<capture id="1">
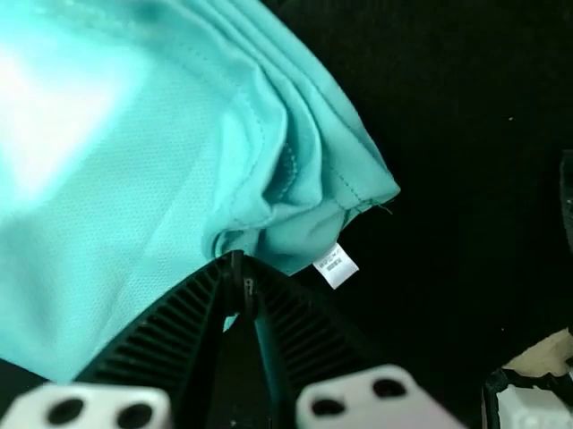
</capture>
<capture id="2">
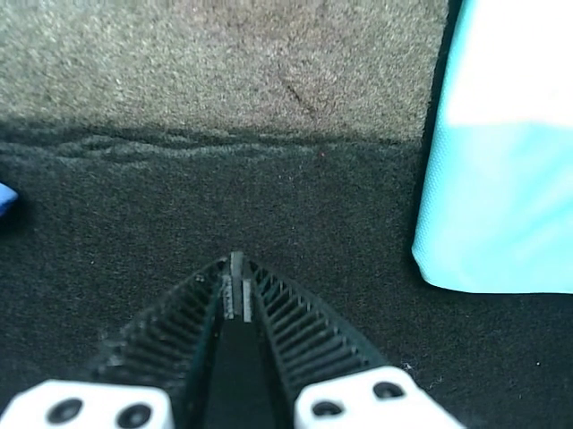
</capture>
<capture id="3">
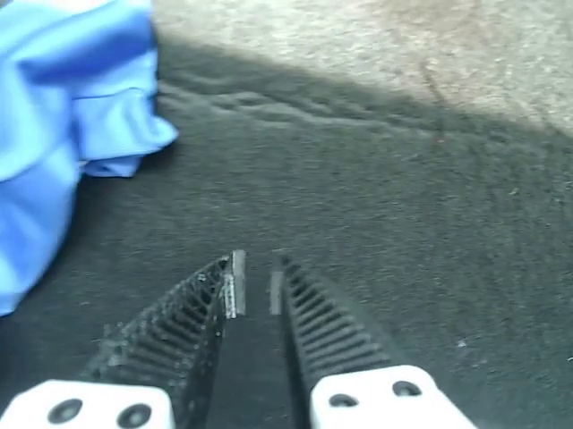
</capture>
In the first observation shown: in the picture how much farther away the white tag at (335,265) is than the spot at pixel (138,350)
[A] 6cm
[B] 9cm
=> [B]
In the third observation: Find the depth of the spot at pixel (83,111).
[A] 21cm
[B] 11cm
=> [A]
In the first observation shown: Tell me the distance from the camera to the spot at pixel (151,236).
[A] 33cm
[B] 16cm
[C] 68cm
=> [B]
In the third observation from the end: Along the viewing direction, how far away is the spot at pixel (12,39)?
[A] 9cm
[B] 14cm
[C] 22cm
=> [B]
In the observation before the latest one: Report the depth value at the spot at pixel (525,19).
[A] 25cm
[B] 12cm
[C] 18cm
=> [C]
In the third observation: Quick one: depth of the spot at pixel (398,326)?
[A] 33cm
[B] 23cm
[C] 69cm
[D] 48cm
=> [B]
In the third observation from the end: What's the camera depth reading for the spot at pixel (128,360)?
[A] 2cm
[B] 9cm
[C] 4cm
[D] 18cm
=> [B]
